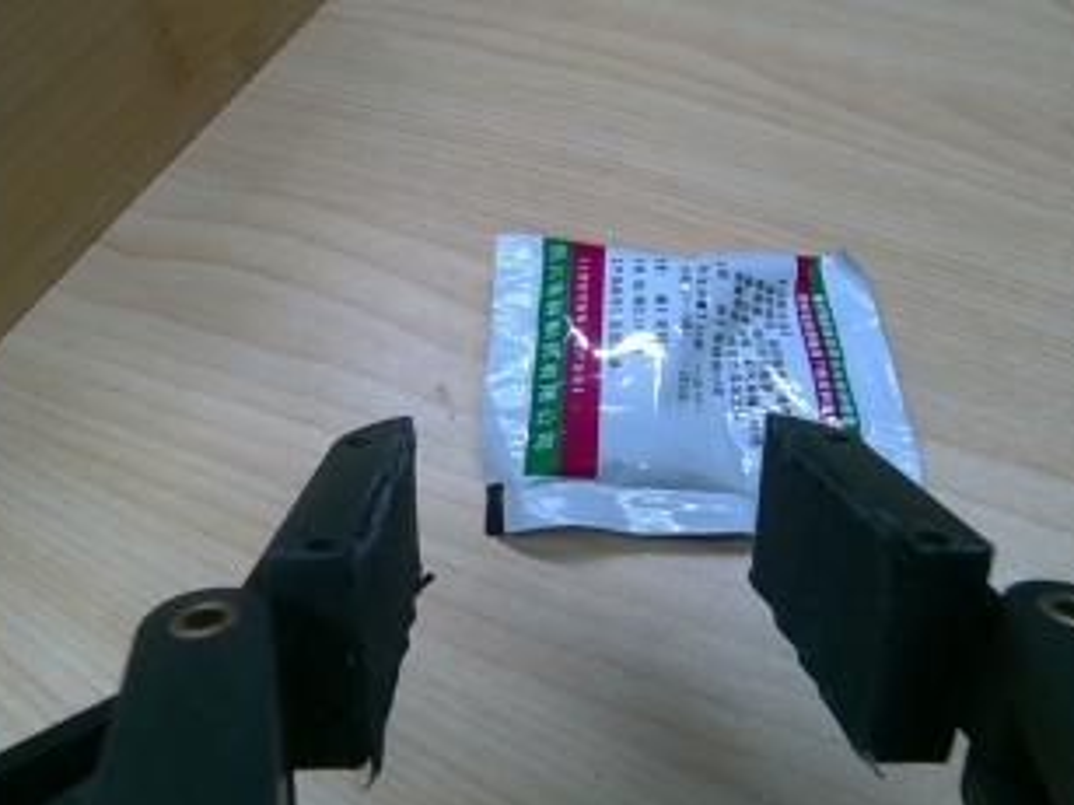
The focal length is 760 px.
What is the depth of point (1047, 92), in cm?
19.9
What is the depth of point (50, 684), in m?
0.136
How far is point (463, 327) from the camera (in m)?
0.173
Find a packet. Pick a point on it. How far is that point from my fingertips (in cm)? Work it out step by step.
Where the fingertips would meet: at (583, 464), depth ≈ 11.2 cm
Packet: at (655, 344), depth ≈ 15.0 cm
Forward = object depth − fingertip depth = 15.0 − 11.2 = 3.8 cm
Right of the fingertips ≈ 1.7 cm
Down from the fingertips ≈ -2.1 cm
Distance = √(forward² + right² + down²) = √(3.8² + 1.7² + (-2.1)²) = 4.7 cm
